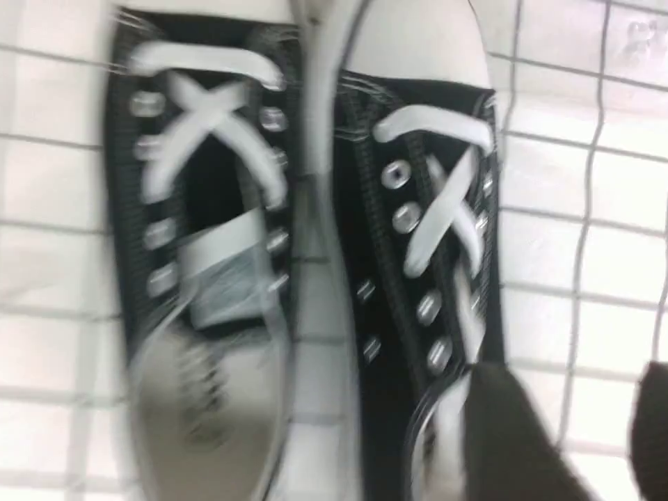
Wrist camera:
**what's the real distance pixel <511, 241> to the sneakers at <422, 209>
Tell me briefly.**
approx 10.9 centimetres

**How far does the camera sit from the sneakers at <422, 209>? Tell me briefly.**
Estimated at 23.0 centimetres.

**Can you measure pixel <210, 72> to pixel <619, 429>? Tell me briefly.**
About 26.6 centimetres, straight-line.

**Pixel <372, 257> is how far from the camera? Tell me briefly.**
Roughly 24.4 centimetres.

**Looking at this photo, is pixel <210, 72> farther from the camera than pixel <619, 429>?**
nope

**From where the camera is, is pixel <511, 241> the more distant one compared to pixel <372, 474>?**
yep

